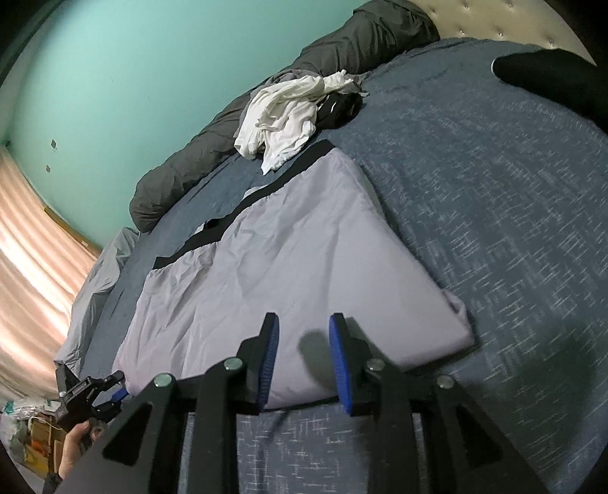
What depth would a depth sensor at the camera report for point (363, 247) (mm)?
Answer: Point (363, 247) sits about 154 millimeters away.
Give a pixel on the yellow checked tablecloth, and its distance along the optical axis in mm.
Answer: No yellow checked tablecloth in view, so I can't say.
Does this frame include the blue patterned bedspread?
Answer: Yes.
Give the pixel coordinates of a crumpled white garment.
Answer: (285, 114)
